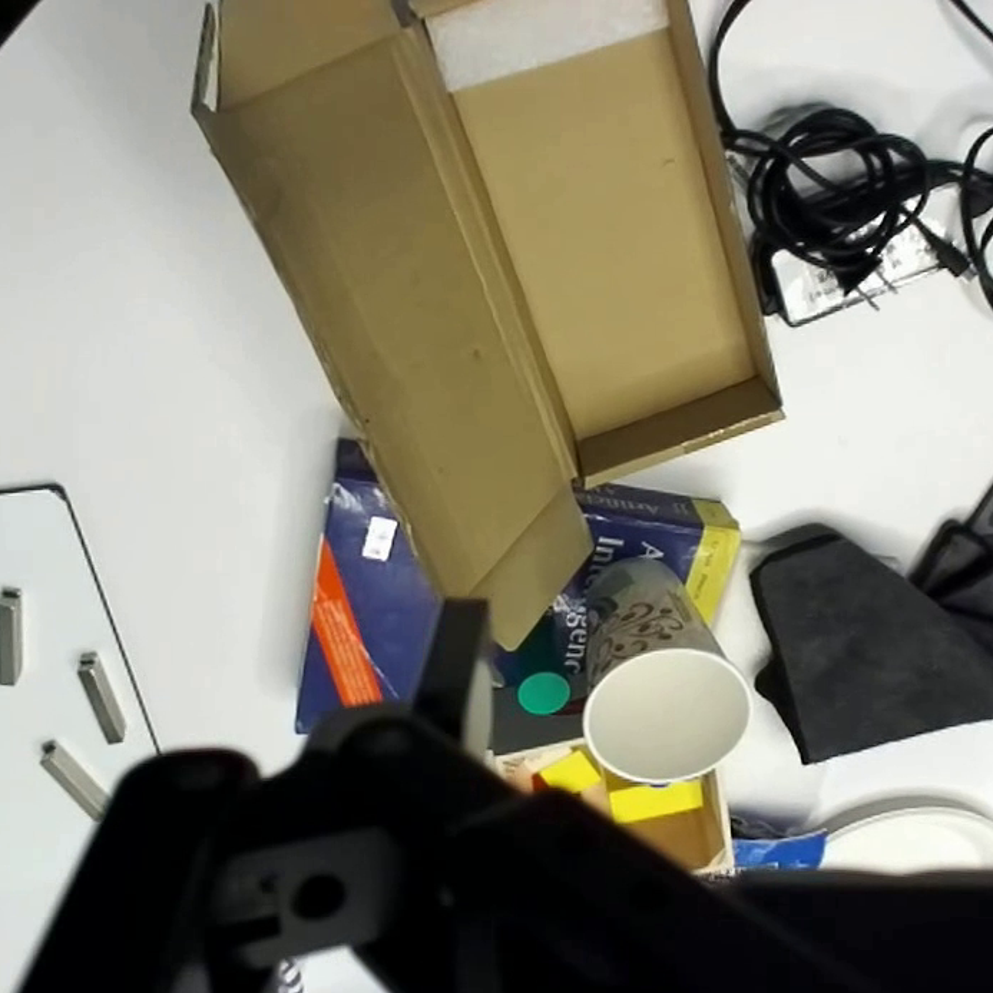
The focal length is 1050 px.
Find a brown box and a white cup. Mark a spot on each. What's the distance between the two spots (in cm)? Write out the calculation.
Brown box: pixel (493, 219), depth ≈ 54.8 cm
White cup: pixel (665, 697), depth ≈ 53.8 cm
Gap in the image plane ≈ 26.3 cm
Depth gap = 54.8 - 53.8 = 1.0 cm
Total distance = sqrt(gap in the image plane^2 + depth gap^2) = sqrt(26.3^2 + 1.0^2) = 26.3 cm
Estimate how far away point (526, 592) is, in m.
0.542
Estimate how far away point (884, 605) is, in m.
0.665
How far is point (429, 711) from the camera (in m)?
0.126
